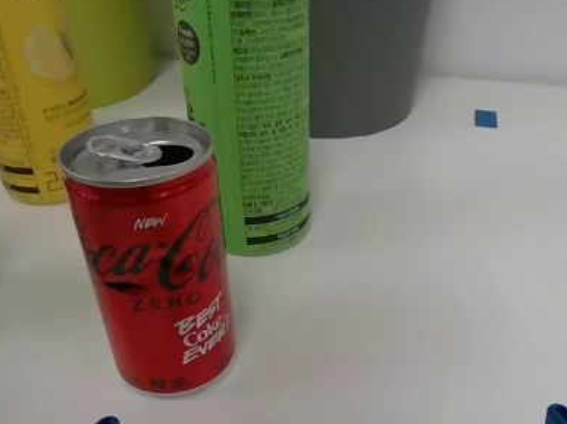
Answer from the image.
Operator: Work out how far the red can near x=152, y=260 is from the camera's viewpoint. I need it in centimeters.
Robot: I'd say 19.9 cm.
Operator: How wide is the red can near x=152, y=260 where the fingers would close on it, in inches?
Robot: My estimate is 2.0 in.
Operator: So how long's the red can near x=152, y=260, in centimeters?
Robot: My estimate is 11.1 cm.
